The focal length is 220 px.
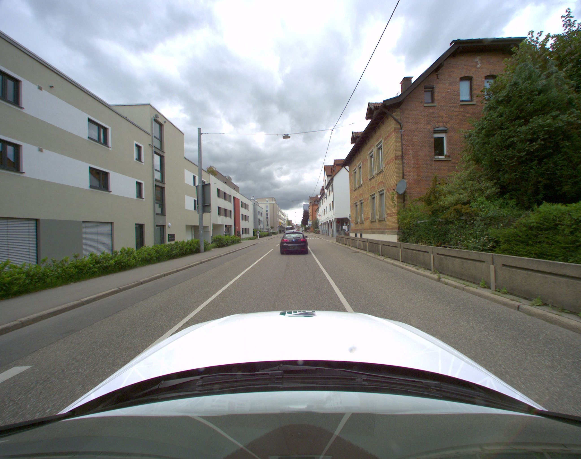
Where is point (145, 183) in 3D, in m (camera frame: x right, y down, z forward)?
(-11.93, -3.51, 17.37)

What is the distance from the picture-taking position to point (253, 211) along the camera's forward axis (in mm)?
66780

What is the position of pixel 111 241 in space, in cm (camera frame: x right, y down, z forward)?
(-1187, 86, 1410)

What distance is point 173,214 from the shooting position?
2133 centimetres

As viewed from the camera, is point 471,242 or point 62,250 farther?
point 62,250

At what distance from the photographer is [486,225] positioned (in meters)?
6.90

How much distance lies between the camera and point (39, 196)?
10181 millimetres

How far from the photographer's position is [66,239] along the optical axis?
11.3 metres

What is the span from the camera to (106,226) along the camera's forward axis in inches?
546

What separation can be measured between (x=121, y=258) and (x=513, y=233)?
13333 mm

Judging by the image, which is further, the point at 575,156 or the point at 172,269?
the point at 172,269

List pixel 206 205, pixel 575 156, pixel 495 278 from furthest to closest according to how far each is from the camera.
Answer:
pixel 206 205, pixel 575 156, pixel 495 278

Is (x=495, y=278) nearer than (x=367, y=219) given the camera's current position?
Yes

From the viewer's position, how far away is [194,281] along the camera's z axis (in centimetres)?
697

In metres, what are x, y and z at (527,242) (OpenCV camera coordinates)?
(5.85, 0.35, 5.44)

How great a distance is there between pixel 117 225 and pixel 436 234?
61.3 ft

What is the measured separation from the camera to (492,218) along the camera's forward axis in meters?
7.07

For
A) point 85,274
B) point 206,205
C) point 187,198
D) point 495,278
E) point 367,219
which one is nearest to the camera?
point 495,278

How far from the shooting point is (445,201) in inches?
338

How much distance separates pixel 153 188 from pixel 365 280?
18.9 metres

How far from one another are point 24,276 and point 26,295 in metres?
0.47

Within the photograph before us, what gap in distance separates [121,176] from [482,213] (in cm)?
1991

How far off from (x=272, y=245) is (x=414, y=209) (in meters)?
14.2
